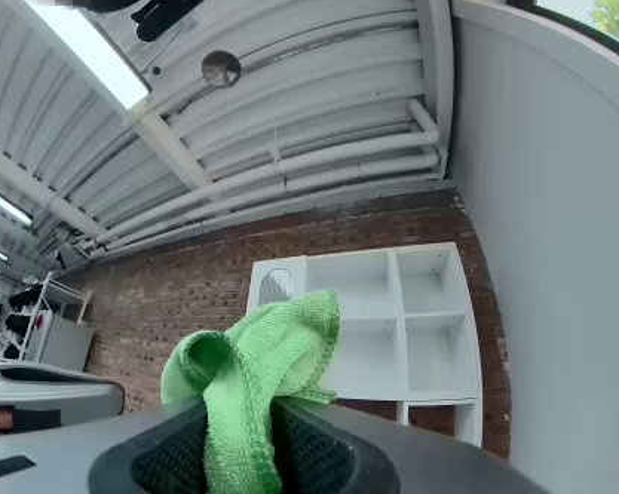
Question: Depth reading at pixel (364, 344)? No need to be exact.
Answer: 4 ft

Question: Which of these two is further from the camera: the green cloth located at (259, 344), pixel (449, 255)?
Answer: pixel (449, 255)

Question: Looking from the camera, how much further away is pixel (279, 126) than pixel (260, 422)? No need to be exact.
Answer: 5 ft

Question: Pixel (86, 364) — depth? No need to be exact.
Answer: 5 ft

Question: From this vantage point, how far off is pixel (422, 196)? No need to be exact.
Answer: 5 ft

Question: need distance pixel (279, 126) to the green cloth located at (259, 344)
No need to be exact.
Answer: 6 ft

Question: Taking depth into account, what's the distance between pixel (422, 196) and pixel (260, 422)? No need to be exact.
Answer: 6 ft

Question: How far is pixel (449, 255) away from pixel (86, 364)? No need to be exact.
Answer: 11 ft

